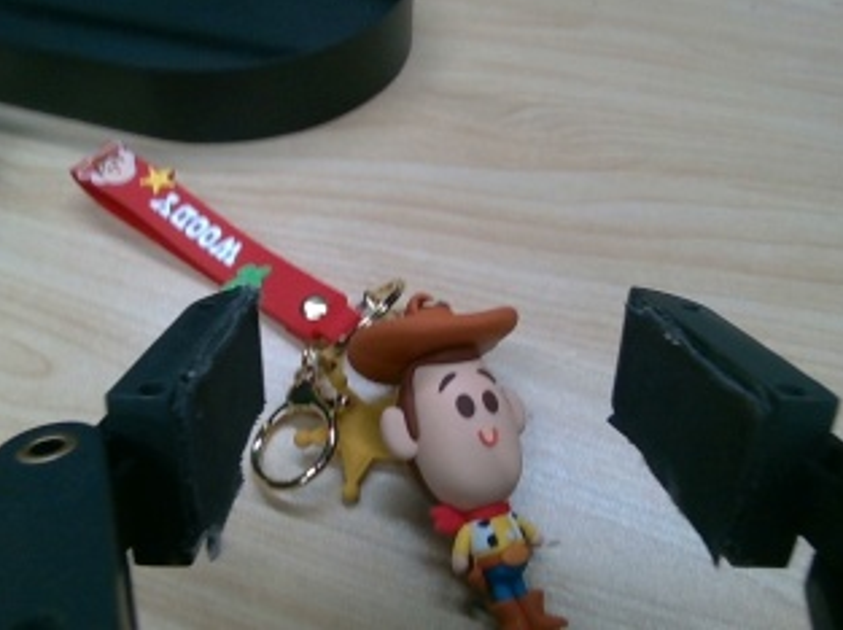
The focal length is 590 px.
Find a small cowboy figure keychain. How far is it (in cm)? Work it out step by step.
Position in the image: (453, 421)
Opposite edges: (424, 293), (469, 581)
Size in the image = √((469 - 424)² + (581 - 293)²) = 291 px
Physical size ≈ 6.4 cm
Depth = focal length · physical size / size in the image = 590 · 6.4 / 291 = 13.0 cm
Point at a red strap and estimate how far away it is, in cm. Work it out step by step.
Position in the image: (133, 187)
Opposite edges: (200, 268), (230, 223)
Size in the image = √((230 - 200)² + (268 - 223)²) = 54 px
Physical size ≈ 1.6 cm
Depth = focal length · physical size / size in the image = 590 · 1.6 / 54 = 17.5 cm
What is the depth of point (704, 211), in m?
0.19
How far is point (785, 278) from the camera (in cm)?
17.6
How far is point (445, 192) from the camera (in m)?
0.20
